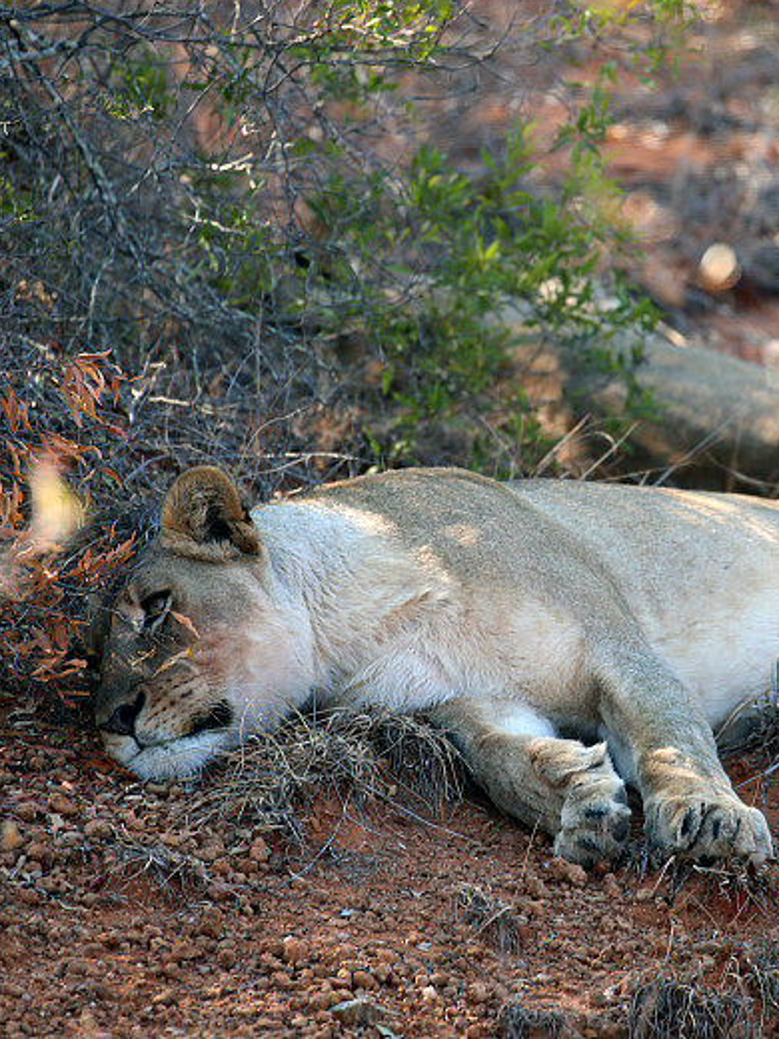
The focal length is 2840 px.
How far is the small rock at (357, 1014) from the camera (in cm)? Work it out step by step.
Endpoints: (330, 1012), (384, 1012)
Physical span ≈ 10.4 cm
Apparent span = 384 - 330 = 54 px
Depth = focal length · physical span / apparent span = 2840 · 10.4 / 54 = 547.0 cm
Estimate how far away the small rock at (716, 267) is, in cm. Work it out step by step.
Endpoints: (719, 242), (719, 293)
Physical span ≈ 31.3 cm
Apparent span = 293 - 242 = 51 px
Depth = focal length · physical span / apparent span = 2840 · 31.3 / 51 = 1743.0 cm
